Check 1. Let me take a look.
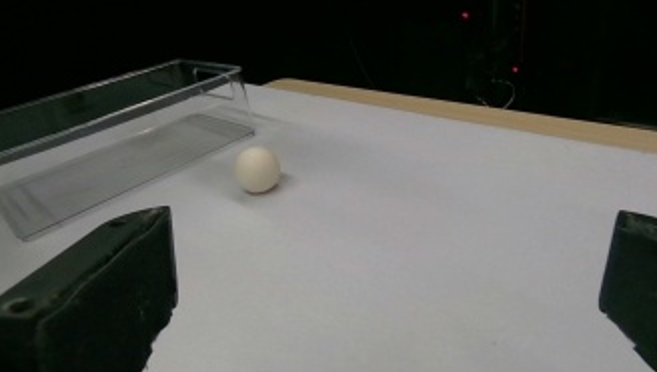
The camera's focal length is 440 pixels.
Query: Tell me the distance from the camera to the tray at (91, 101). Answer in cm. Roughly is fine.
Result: 52 centimeters
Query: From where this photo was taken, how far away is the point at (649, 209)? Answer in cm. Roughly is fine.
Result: 28 centimeters
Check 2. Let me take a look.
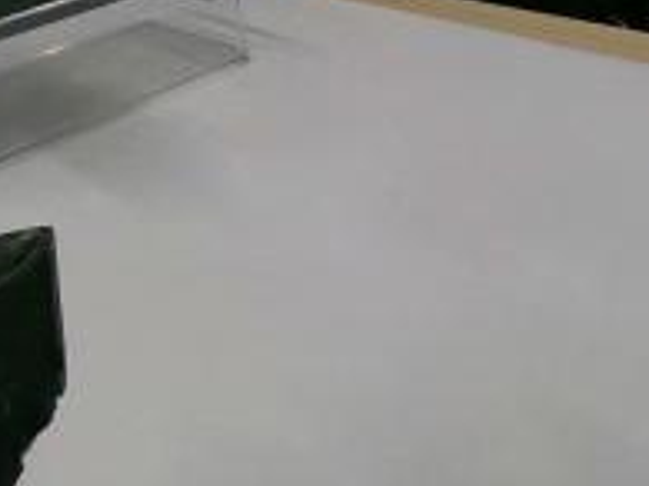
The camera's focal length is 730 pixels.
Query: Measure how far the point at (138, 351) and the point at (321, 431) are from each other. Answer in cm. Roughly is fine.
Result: 8 centimeters
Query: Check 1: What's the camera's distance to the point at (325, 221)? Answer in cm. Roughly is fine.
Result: 33 centimeters
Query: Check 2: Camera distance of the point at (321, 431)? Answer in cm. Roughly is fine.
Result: 23 centimeters
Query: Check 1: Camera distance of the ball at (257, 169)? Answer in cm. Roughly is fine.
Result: 37 centimeters
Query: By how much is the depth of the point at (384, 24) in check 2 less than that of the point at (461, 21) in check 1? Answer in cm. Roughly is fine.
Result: 83 centimeters
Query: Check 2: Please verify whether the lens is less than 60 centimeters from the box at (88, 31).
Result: yes
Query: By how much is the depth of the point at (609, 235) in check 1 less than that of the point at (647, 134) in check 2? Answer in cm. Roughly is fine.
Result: 9 centimeters
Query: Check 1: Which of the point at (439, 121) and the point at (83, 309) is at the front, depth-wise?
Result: the point at (83, 309)
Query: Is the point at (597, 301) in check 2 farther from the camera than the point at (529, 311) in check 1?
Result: yes
